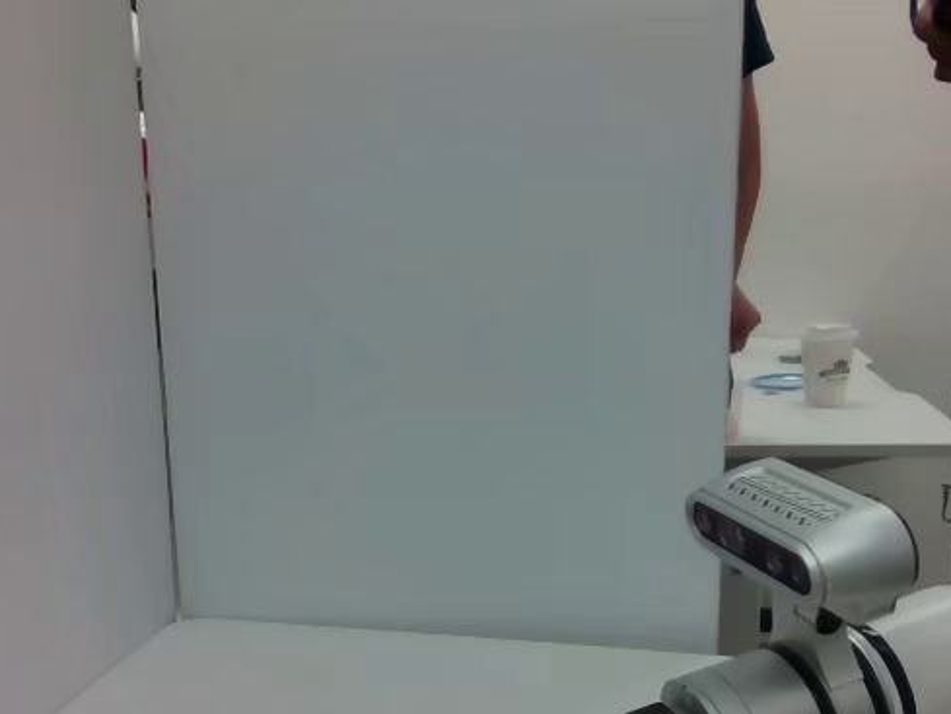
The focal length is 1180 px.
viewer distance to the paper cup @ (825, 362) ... 181.2 cm
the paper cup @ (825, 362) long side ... 12.7 cm
